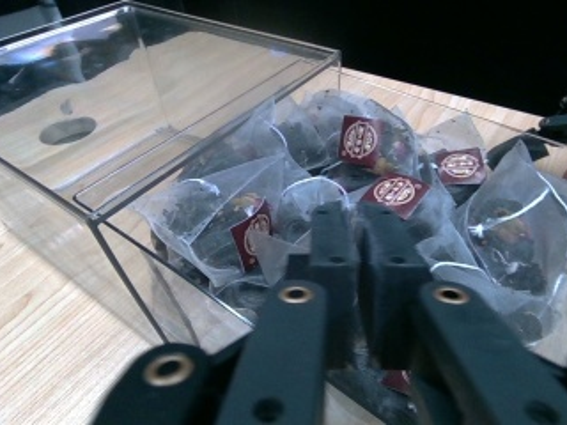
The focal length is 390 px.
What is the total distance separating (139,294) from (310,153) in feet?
0.315

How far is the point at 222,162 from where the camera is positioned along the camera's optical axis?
15.4 centimetres

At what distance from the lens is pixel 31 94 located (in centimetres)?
26.6

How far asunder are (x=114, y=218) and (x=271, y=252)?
0.178 ft

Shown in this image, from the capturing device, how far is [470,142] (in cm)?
17.6

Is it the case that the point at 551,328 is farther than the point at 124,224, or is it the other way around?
the point at 124,224

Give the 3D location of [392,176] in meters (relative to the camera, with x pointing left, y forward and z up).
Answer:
(-0.044, 0.151, 0.014)

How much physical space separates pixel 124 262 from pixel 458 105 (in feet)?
1.147

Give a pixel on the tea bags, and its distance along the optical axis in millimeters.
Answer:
(227, 213), 131 millimeters

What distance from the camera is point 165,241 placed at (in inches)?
5.29

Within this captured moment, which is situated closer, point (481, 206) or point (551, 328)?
point (551, 328)

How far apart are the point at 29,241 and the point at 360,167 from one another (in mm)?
223

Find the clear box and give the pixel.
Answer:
(158, 107)

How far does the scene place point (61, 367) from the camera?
21.1 cm

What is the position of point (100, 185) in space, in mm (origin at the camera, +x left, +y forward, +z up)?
(144, 315, 22)

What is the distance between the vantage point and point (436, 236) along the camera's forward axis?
128mm

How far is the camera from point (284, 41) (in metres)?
0.222

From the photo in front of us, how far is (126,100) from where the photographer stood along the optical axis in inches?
12.71

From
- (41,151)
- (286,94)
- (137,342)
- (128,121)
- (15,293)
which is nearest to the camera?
(286,94)
